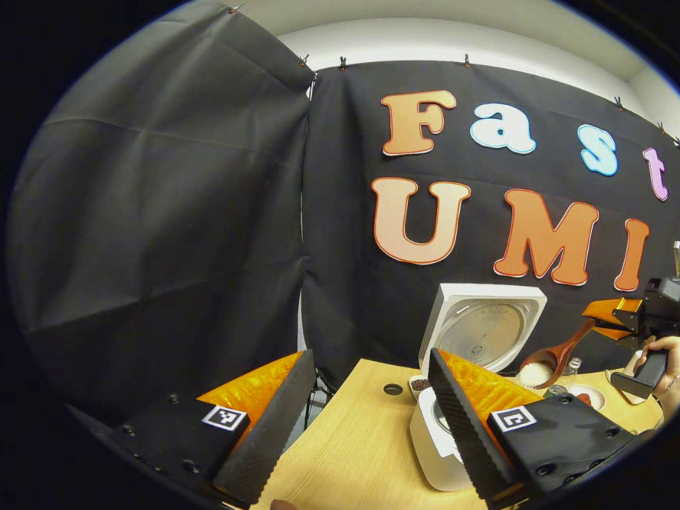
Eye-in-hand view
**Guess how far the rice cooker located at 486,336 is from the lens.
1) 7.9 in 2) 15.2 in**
2)

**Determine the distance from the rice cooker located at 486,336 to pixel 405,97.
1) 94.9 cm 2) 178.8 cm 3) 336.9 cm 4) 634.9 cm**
1)

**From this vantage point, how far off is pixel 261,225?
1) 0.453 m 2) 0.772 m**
2)

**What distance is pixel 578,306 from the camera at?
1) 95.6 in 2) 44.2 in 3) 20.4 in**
3)

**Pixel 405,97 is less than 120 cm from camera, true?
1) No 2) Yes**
2)

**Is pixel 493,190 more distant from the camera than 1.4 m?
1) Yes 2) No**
2)

